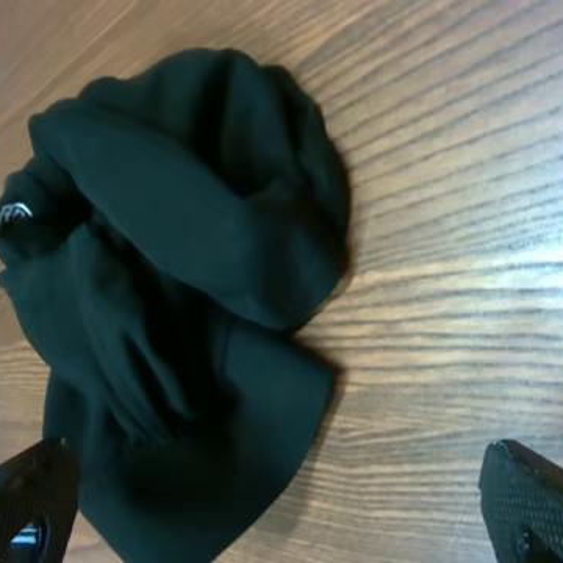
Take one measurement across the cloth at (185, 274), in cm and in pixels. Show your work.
Real span ≈ 22.5 cm
Edges: (127, 80), (257, 515)
Span in pixels = sqrt((257 - 127)^2 + (515 - 80)^2) = 454 px
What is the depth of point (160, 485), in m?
0.236
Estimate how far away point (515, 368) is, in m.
0.200
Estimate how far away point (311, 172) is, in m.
0.237
